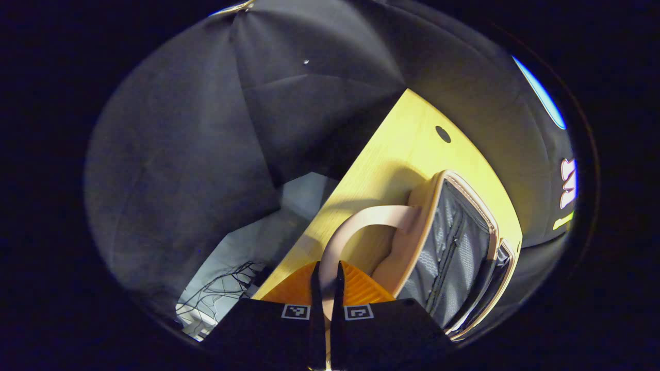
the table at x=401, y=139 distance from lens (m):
0.288
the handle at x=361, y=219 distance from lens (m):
0.156
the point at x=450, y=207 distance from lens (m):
0.213
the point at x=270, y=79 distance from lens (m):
0.284
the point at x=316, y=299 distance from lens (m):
0.076
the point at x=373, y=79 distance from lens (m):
0.386
